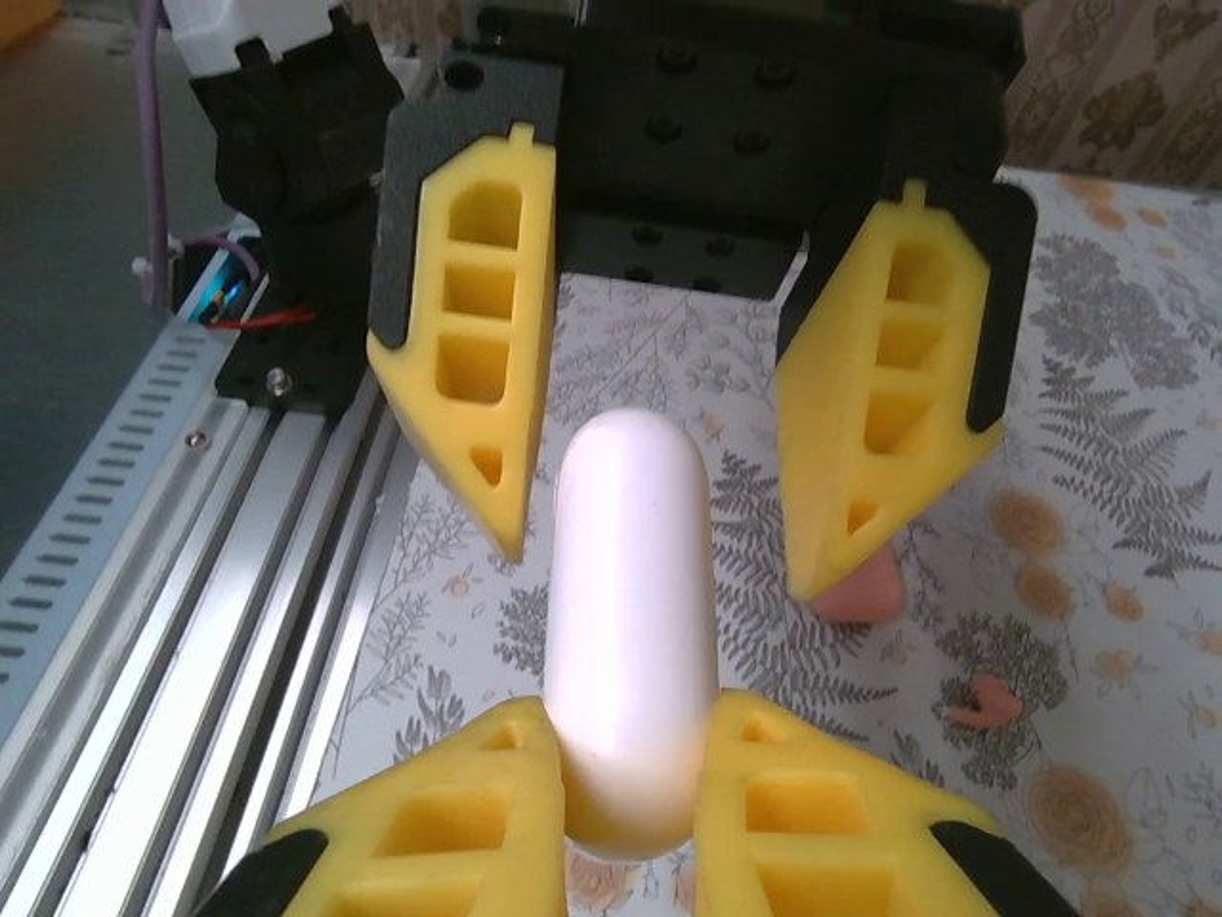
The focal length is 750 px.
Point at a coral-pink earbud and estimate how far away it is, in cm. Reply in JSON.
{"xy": [984, 702], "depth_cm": 32.3}
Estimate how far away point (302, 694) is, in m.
0.315
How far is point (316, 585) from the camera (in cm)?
34.8
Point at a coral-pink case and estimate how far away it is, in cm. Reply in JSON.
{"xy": [865, 585], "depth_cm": 33.9}
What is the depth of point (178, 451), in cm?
37.6
